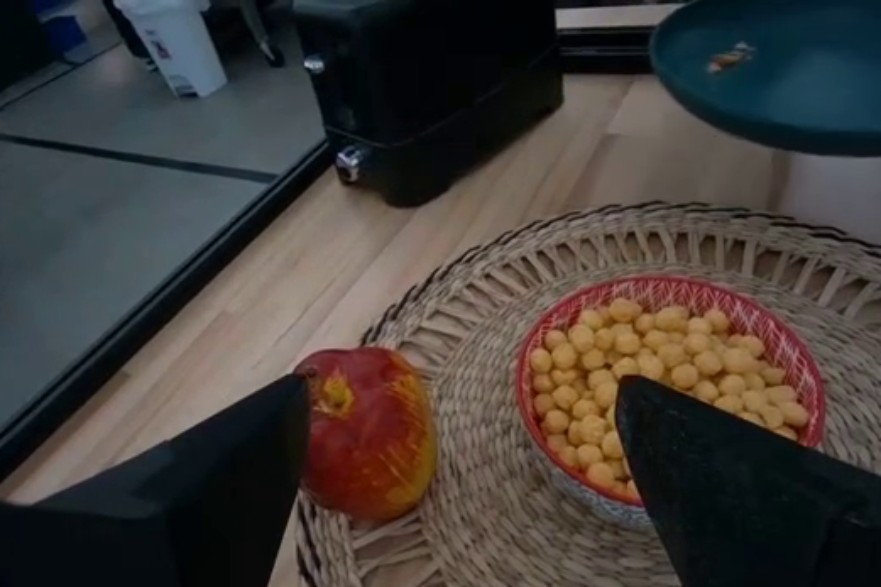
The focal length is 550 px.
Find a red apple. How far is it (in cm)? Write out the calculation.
Location: (369, 474)
Edge pixels: (362, 347), (372, 518)
Size in pixels = √((372 − 362)² + (518 − 347)²) = 171 px
True size ≈ 7.4 cm
Distance = focal length × true size / size in pixels = 550 × 7.4 / 171 = 23.8 cm
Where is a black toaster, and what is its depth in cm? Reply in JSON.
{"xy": [437, 76], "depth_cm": 43.3}
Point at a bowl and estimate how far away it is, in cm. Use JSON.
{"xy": [658, 290], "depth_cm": 26.9}
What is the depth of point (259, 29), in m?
3.483
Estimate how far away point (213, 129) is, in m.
2.936
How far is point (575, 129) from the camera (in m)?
0.509
